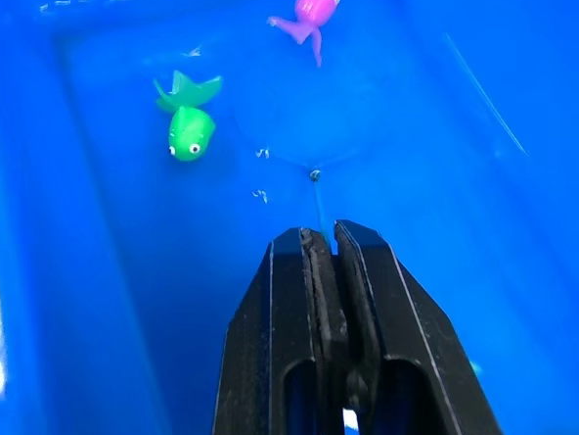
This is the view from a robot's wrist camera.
What depth would a depth sensor at the camera report for the point at <578, 302>? No need to be exact. Answer in a sentence. Answer: Relative to the camera, the point at <578, 302> sits at a depth of 0.15 meters.
Can you measure the point at <578, 302> to the point at <481, 267>? No need to be exact. Answer in a sentence. Answer: Between the point at <578, 302> and the point at <481, 267>, the distance is 0.04 meters.
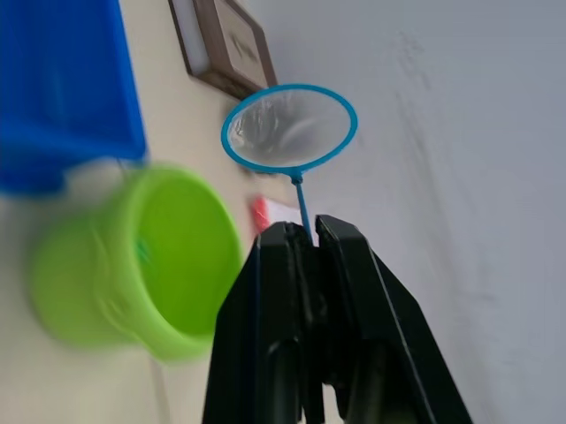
What depth would a depth sensor at the camera report for the point at <403, 132>? No need to be exact. Answer in a sentence. Answer: Relative to the camera, the point at <403, 132> sits at a depth of 0.65 meters.
Can you measure the point at <229, 216> to the point at <403, 132>? No need to be exact. Answer in a sentence. Answer: Between the point at <229, 216> and the point at <403, 132>, the distance is 0.52 meters.
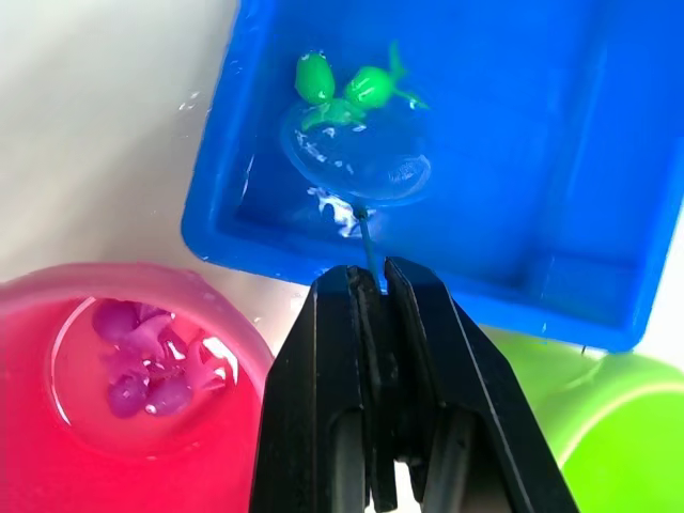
What depth would a depth sensor at the camera report for the point at <102, 242>? No need to be exact. Answer in a sentence. Answer: Relative to the camera, the point at <102, 242> sits at a depth of 0.18 meters.
Can you measure the point at <102, 242> to the point at <60, 371>? No need to be exact. Answer in a sentence. Answer: Between the point at <102, 242> and the point at <60, 371>, the distance is 0.06 meters.
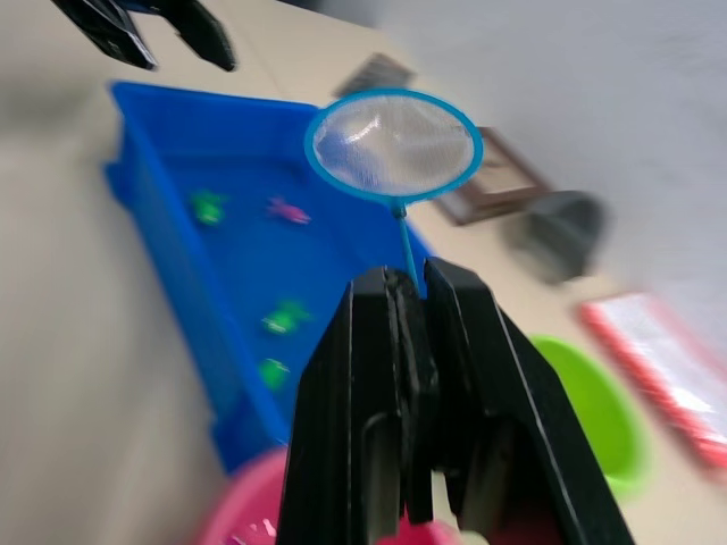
What depth would a depth sensor at the camera report for the point at <533, 275>? No need to be exact. Answer in a sentence. Answer: Relative to the camera, the point at <533, 275> sits at a depth of 0.57 meters.
Can you measure the point at <116, 206> to the point at <195, 218>? No need to be exact. Answer in a sentence. Answer: Between the point at <116, 206> and the point at <195, 218>, the distance is 0.06 meters.
